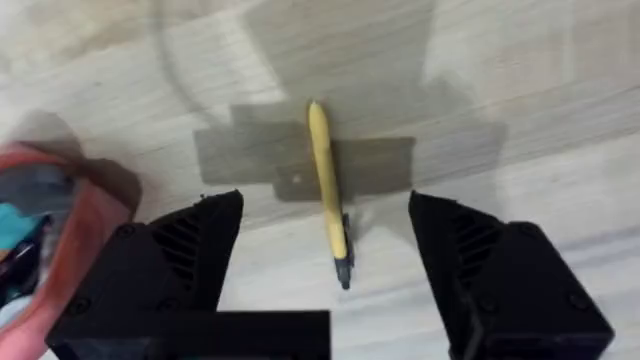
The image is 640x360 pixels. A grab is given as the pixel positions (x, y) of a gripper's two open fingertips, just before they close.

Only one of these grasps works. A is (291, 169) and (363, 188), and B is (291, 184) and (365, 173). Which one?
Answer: B

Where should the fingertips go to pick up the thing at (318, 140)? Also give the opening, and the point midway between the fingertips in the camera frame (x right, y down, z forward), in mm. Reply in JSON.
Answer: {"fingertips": [[307, 211], [363, 202]], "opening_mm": 37, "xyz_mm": [7, 22, 245]}

